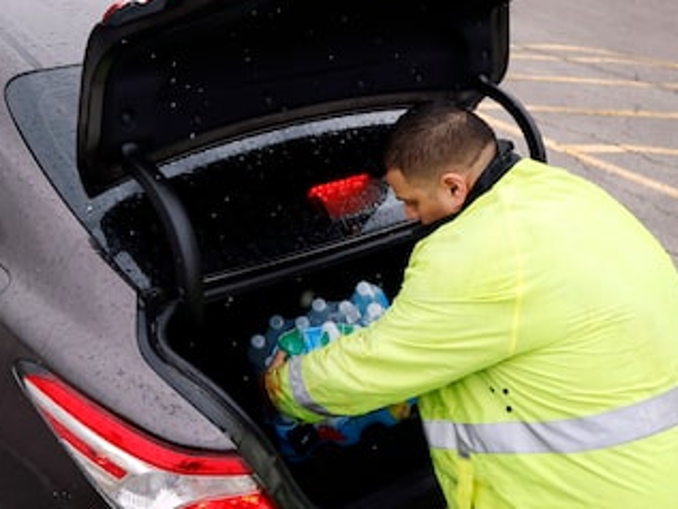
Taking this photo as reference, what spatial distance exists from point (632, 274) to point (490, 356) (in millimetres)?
311

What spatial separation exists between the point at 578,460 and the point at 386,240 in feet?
3.21

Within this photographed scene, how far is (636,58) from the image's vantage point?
9.53 metres

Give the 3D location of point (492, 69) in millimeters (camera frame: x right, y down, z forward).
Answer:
(465, -584, 3016)

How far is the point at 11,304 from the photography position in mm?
2129

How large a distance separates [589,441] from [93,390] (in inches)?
38.3

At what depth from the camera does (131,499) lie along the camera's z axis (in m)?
1.91

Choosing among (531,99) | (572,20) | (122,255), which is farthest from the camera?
(572,20)

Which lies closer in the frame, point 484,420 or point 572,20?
point 484,420

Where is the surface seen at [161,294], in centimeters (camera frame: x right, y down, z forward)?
(-42, 9, 214)

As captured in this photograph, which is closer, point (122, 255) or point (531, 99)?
point (122, 255)

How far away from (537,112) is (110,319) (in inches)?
235

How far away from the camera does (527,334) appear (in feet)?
5.98

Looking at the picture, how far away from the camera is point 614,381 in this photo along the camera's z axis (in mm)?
1834

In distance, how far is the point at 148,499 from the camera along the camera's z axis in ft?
6.24

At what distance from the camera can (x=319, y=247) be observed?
2.56 m

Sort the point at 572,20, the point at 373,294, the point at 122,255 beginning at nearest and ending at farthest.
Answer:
the point at 122,255 → the point at 373,294 → the point at 572,20

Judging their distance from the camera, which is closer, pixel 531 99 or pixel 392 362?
pixel 392 362

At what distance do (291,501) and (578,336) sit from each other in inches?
25.5

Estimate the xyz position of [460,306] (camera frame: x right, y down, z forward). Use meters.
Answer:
(0.22, 0.09, 1.82)

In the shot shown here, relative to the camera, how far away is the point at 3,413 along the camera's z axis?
2.12 metres

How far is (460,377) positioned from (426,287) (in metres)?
0.19

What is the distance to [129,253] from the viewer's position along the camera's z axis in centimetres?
218
